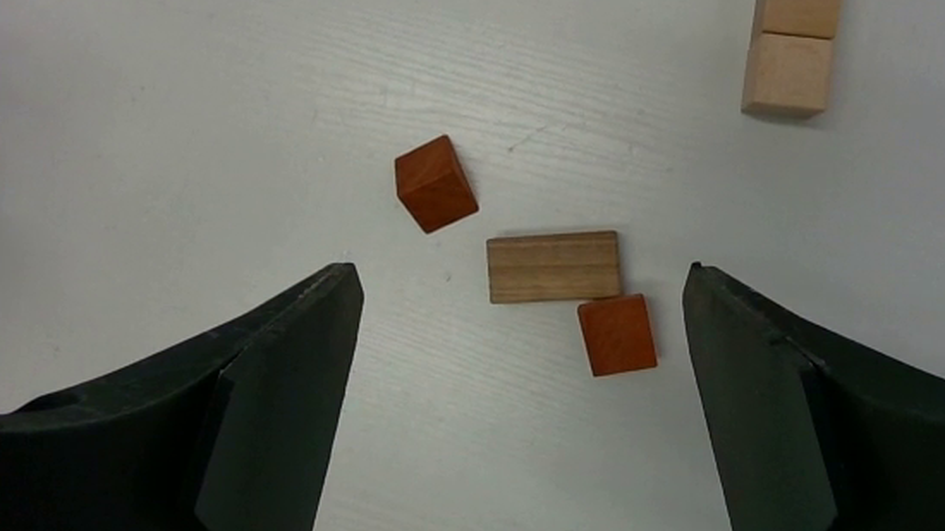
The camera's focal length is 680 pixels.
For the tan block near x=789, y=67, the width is 0.03m.
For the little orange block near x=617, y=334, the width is 0.03m.
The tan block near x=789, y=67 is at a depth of 0.28m.
